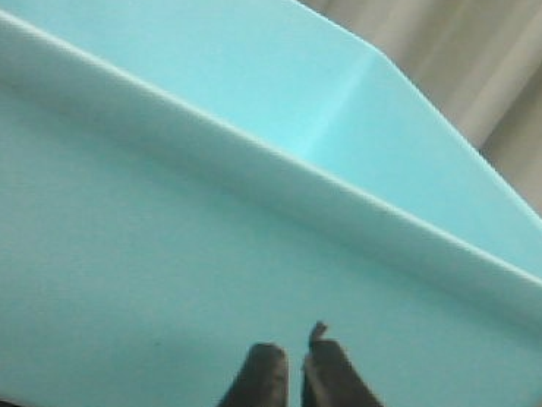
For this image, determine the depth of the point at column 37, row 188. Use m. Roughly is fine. 0.16 m
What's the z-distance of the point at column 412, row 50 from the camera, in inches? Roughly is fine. 26 in
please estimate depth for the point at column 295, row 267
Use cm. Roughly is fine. 18 cm
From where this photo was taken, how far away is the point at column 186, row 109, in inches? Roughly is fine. 6 in
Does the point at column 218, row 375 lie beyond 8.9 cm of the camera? Yep
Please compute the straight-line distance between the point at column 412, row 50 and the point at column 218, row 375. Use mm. 535 mm
